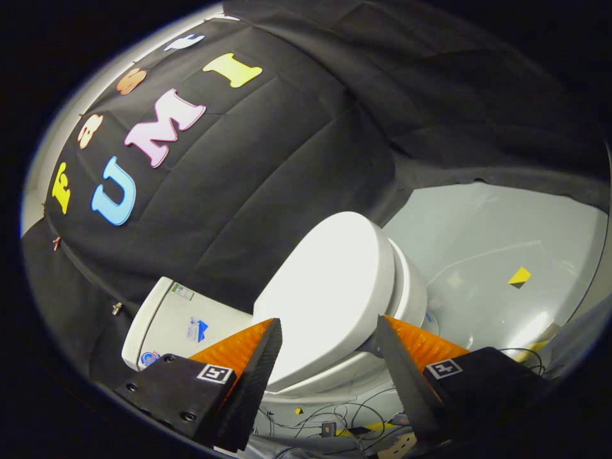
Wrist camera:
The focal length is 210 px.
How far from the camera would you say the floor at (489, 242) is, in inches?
Somewhere near 14.5 in.
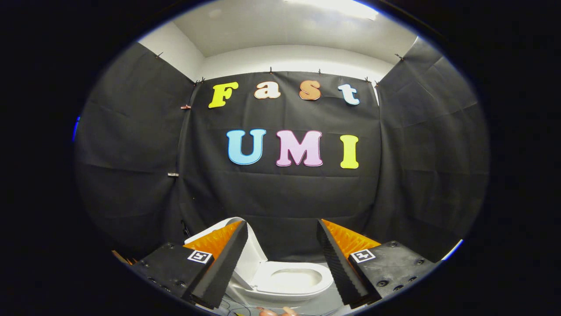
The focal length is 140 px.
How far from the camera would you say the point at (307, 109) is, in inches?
Somewhere near 41.4 in.
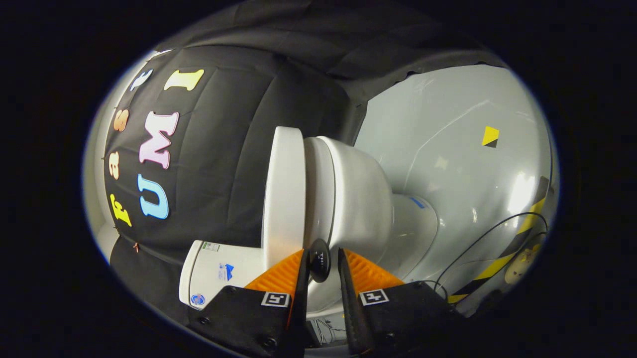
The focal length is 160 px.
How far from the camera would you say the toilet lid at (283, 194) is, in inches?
Somewhere near 5.1 in.
